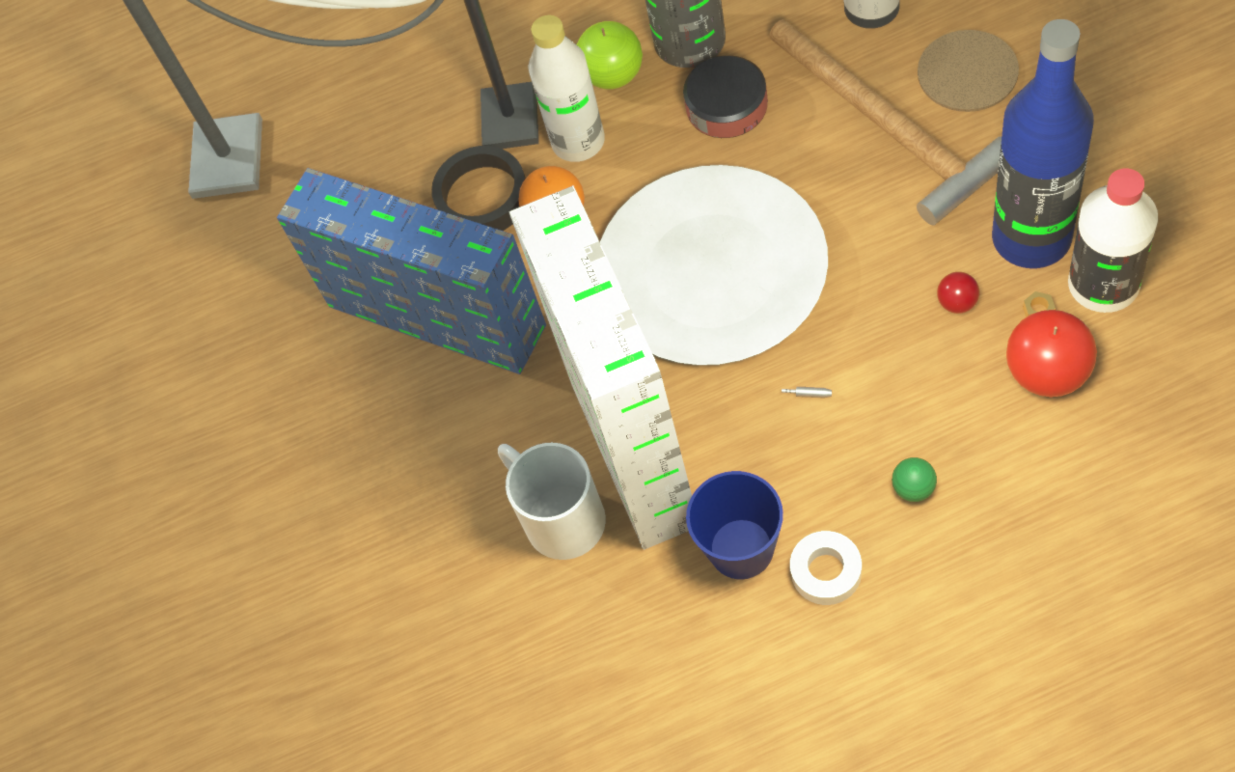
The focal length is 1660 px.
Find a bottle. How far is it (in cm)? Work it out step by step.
Position in the image: (564, 92)
Edges: (536, 95), (591, 81)
Span in the image = √((591 − 536)² + (95 − 81)²) = 57 px
True span ≈ 5.6 cm
Depth = focal length × true span ÷ span in the image = 1660 × 5.6 ÷ 57 = 163.1 cm
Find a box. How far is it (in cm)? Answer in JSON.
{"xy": [607, 363], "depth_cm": 125.4}
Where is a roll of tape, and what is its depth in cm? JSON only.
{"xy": [473, 162], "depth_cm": 172.2}
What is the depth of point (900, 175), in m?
1.654
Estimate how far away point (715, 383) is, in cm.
157.6
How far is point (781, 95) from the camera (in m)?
1.720
